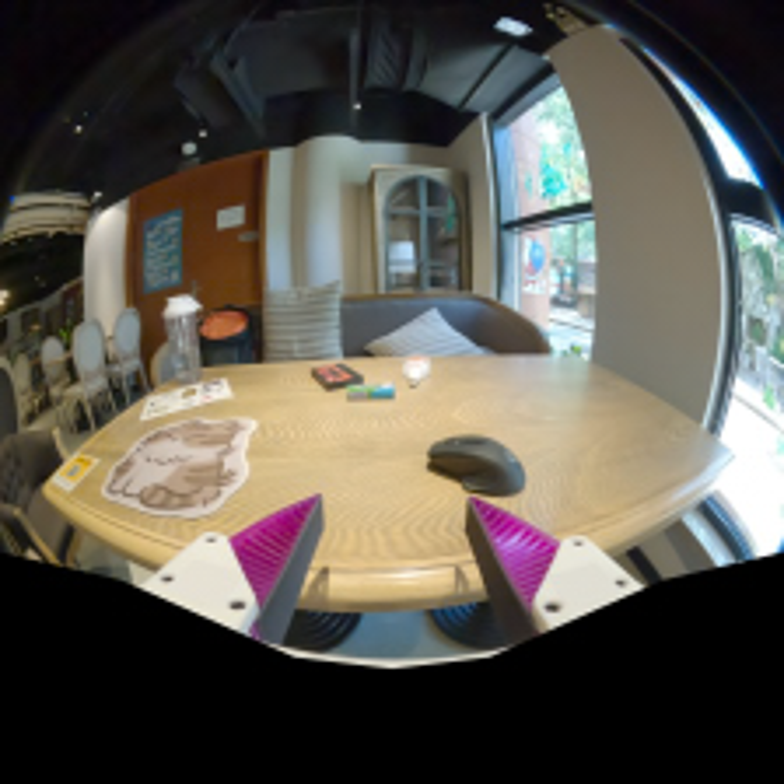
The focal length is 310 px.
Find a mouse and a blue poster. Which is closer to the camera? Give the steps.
Mouse: at (484, 467), depth ≈ 29.7 cm
Blue poster: at (166, 232), depth ≈ 225.0 cm
Comparison: 29.7 < 225.0
Closer: mouse
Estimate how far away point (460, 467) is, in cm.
31.5
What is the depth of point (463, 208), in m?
2.29
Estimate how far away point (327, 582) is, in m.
0.20
